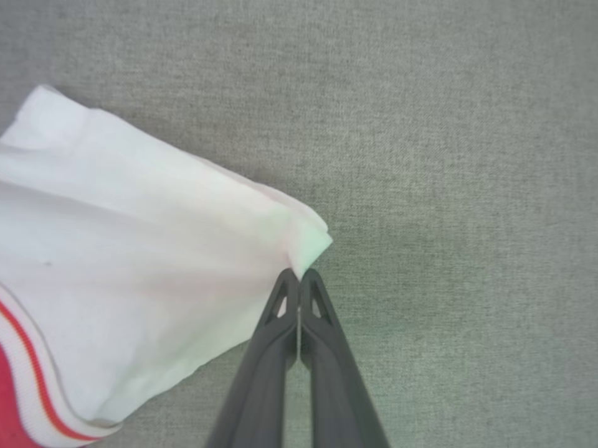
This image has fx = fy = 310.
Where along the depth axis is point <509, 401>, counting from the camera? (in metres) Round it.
About 0.14 metres
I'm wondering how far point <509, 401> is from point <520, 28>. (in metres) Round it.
About 0.19 metres
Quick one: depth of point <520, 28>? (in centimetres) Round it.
About 16 centimetres
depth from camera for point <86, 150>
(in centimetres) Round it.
About 11 centimetres
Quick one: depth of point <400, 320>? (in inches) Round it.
About 5 inches
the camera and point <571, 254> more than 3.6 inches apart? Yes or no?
Yes
